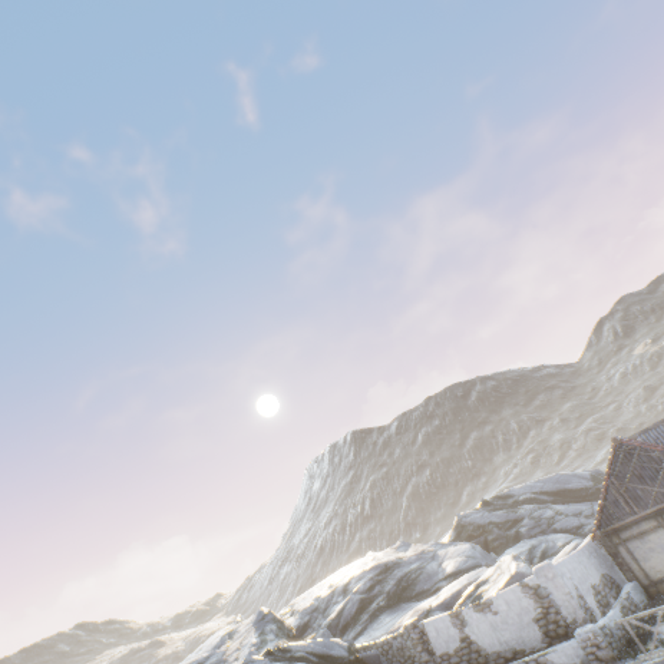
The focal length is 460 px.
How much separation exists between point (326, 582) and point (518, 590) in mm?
20556

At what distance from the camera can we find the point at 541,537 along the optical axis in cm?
3122

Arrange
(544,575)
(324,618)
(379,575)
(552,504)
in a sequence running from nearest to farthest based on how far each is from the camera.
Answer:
(544,575)
(324,618)
(379,575)
(552,504)

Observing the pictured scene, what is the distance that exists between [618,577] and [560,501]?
19.8 metres

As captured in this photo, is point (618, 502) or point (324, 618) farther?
point (324, 618)

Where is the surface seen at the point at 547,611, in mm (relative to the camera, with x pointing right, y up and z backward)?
(7553, -10048, -15836)

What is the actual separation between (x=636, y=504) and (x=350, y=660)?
13.5m

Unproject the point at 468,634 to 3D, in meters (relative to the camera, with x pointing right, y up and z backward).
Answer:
(5.23, -11.90, -17.05)

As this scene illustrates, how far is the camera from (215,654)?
2352 cm

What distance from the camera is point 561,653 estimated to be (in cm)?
1458

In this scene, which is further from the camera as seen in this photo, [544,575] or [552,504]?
[552,504]

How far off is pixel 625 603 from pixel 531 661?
464 cm

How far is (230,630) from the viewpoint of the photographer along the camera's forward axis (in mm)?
25638

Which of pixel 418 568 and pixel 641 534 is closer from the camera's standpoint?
pixel 641 534

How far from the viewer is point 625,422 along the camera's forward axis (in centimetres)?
8003

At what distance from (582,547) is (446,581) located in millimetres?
11674

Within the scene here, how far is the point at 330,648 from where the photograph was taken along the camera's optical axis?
1906 centimetres

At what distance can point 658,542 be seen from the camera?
18.4 meters

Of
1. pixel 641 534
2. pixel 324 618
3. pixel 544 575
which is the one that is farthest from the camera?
pixel 324 618

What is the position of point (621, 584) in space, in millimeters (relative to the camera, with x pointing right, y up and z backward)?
(11751, -10497, -18614)

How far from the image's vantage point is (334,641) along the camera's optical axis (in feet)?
64.5

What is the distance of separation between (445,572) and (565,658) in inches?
593

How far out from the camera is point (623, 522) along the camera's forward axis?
18961mm
